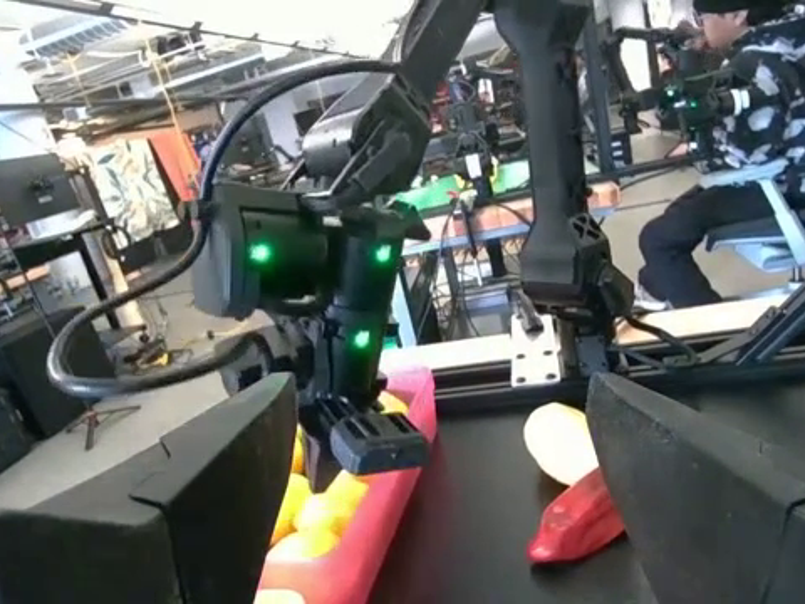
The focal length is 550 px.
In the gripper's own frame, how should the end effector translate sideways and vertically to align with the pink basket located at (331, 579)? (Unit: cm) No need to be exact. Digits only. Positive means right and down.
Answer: (-5, 22)
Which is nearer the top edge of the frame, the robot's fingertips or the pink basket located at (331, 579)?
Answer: the robot's fingertips
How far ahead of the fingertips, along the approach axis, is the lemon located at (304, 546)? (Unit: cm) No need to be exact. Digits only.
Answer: 18
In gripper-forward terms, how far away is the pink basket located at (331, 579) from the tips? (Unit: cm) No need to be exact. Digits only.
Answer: 16
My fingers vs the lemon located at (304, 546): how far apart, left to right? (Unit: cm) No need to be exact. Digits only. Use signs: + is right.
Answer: -7
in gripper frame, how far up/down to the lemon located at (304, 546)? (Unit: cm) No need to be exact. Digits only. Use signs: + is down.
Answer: 21
